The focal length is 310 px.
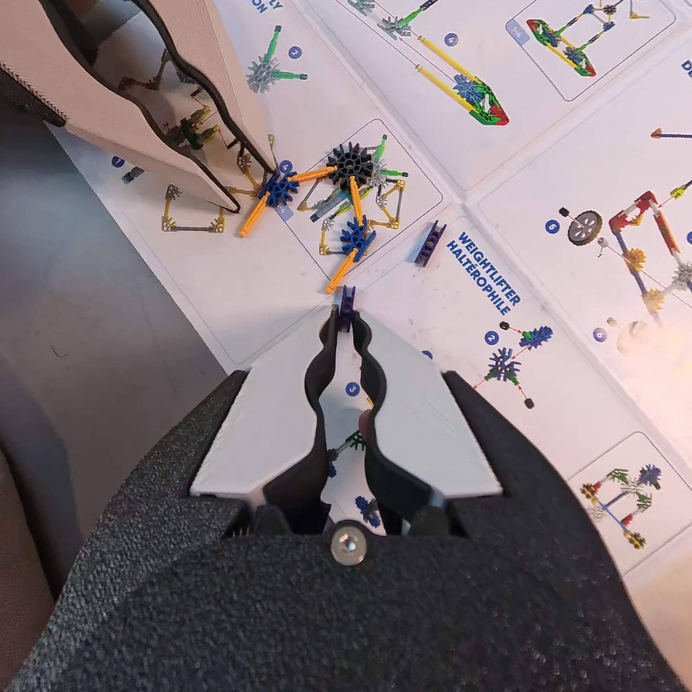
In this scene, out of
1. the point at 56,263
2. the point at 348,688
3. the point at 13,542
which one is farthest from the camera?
the point at 56,263

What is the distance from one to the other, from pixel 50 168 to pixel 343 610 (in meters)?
0.235

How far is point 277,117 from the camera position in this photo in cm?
16.1

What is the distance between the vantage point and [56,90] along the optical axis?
10.7cm

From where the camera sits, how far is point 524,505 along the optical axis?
62 mm

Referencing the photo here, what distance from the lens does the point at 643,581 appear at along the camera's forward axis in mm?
142

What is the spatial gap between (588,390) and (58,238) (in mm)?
275

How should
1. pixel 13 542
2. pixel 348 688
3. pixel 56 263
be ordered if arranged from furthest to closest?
pixel 56 263
pixel 13 542
pixel 348 688

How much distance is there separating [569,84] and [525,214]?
2.75 inches

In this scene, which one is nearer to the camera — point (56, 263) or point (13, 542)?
point (13, 542)

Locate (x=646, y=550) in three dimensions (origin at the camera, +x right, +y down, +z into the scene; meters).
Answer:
(0.138, 0.093, 0.142)

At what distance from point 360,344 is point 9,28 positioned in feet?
0.491

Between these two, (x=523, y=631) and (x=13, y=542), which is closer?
(x=523, y=631)

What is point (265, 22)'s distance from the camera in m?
0.163

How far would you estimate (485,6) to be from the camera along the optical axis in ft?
0.515

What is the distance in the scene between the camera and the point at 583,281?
0.490ft

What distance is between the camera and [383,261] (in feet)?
0.510

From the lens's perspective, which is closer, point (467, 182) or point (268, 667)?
point (268, 667)

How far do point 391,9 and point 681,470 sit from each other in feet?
0.872

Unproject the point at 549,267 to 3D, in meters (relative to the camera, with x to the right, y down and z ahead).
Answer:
(0.099, -0.039, 0.150)

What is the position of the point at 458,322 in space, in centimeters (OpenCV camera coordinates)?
(5.6, -1.2, 15.2)

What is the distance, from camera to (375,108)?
15.8 cm

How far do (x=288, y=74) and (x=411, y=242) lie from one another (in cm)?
10.9
